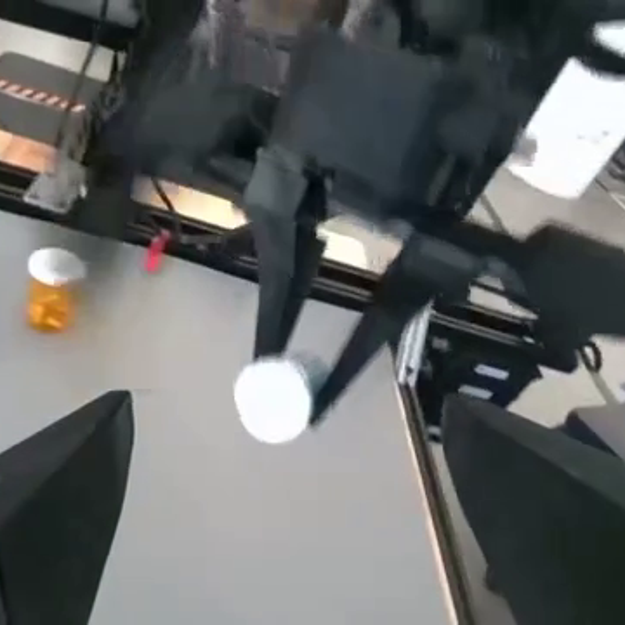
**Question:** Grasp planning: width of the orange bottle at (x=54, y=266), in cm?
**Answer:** 3.8

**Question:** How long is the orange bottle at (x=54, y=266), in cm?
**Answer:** 7.3

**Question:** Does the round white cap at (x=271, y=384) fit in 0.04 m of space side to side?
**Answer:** Yes.

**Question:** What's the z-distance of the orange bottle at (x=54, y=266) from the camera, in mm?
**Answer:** 483

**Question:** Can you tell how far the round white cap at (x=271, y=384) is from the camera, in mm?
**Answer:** 192

